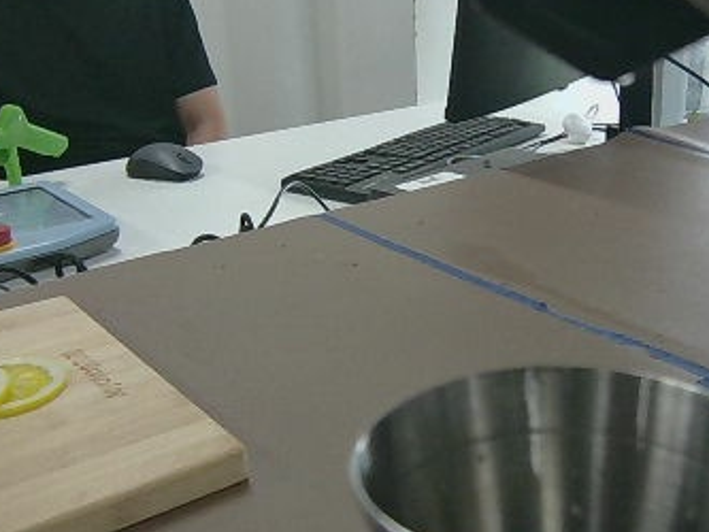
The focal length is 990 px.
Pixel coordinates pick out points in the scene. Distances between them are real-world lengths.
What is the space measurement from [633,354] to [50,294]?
0.385 meters

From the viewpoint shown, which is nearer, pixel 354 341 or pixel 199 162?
pixel 354 341

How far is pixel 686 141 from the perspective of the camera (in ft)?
3.338

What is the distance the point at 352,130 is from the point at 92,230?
606mm

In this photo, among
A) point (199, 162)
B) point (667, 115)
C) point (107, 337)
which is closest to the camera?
point (107, 337)

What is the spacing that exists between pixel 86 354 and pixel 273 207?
65.4 centimetres

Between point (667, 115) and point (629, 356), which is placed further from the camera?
point (667, 115)

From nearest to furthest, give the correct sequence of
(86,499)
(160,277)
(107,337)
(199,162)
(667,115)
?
(86,499)
(107,337)
(160,277)
(667,115)
(199,162)

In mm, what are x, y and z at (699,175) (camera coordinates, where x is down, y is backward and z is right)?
(-85, -896, 322)

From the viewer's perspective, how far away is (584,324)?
599mm

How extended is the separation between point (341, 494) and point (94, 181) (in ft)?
3.214

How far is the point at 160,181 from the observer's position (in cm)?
132.9

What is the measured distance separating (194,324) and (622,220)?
1.175 ft

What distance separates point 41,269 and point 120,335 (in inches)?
16.97

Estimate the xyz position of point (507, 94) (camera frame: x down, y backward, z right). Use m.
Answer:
(-0.185, -1.053, 0.165)

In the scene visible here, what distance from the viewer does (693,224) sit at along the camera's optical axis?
2.512ft

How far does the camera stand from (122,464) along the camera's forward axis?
0.447 meters

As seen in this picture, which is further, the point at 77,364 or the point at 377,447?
the point at 77,364

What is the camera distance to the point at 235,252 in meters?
0.757

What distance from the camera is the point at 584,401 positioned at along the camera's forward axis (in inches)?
9.59

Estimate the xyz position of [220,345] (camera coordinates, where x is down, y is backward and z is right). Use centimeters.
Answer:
(4.7, -59.9, -7.8)

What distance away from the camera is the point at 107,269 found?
73.1cm

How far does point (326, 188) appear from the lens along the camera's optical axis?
1228mm
